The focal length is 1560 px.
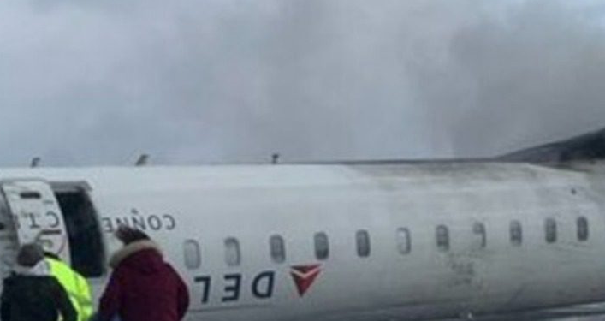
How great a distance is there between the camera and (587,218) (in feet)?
73.6

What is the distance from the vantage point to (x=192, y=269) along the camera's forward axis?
1906cm

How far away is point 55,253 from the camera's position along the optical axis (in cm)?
1776

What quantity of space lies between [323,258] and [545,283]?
12.7 ft

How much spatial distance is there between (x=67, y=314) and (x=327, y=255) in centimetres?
885

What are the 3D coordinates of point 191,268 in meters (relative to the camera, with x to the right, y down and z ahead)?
(-1.36, 1.32, 19.04)

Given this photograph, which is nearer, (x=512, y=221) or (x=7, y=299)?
(x=7, y=299)

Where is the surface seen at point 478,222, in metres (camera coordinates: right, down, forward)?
(2.42, 0.85, 21.43)

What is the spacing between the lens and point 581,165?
2355 centimetres

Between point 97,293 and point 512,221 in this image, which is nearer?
point 97,293

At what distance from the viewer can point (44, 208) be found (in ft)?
59.5

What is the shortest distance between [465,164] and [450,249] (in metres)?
1.97

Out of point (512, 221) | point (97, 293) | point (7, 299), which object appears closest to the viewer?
point (7, 299)

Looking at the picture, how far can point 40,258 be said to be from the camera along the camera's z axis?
1168 centimetres

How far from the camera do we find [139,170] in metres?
20.0

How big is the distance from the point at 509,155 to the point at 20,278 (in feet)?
47.3

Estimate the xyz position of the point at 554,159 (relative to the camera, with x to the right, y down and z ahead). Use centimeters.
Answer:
(384, -1, 2384)

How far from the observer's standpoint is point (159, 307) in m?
11.8

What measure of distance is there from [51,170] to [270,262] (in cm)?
295

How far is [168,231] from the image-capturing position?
18.9 meters

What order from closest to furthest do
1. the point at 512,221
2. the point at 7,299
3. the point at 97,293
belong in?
the point at 7,299 → the point at 97,293 → the point at 512,221

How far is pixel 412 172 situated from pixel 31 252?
10.9m
